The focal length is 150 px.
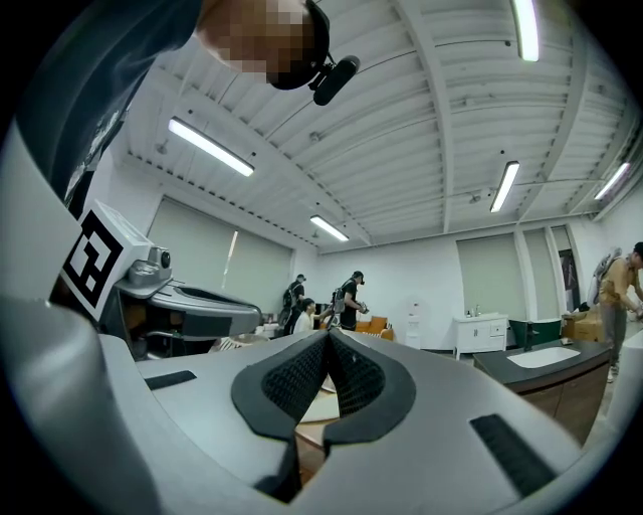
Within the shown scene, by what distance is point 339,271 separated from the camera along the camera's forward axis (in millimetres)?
4529

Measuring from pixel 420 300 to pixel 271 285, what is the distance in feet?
11.950

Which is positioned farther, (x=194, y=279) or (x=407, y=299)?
(x=407, y=299)

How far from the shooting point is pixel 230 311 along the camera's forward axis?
0.386ft

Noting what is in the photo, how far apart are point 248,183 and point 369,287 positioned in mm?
3539

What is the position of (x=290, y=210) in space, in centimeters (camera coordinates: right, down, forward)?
(-80.7, -99.6, 311.8)

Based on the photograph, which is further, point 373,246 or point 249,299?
point 373,246

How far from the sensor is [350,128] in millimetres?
1370

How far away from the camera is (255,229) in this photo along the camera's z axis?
348.0cm

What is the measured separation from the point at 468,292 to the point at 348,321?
268.3 cm

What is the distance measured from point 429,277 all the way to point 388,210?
1763mm

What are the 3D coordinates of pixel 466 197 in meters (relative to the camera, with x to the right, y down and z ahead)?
(2.418, -1.052, 2.034)

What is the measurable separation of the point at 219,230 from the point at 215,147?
2.200 m

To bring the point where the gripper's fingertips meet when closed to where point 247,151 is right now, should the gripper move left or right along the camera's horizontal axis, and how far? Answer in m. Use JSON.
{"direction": "left", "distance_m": 1.083}

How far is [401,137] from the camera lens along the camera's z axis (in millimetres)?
1371

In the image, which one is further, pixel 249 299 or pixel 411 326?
pixel 249 299

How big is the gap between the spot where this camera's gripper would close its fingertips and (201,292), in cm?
14.0

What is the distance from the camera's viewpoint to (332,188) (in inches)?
93.95

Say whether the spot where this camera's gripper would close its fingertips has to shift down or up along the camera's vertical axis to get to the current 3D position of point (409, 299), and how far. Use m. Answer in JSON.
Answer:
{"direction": "down", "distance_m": 0.898}

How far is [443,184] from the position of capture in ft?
6.171

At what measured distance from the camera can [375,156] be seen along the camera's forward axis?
5.545 feet

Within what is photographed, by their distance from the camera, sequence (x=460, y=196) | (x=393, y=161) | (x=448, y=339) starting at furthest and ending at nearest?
(x=448, y=339), (x=460, y=196), (x=393, y=161)

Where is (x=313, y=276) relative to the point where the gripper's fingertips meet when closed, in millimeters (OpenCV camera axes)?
(-469, 543, 4742)

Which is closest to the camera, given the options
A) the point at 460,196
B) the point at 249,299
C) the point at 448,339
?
the point at 460,196

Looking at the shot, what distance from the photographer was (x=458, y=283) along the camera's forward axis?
8.724 ft

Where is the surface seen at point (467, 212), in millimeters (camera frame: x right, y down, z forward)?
(2822, -912, 2403)

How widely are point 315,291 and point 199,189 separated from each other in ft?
13.351
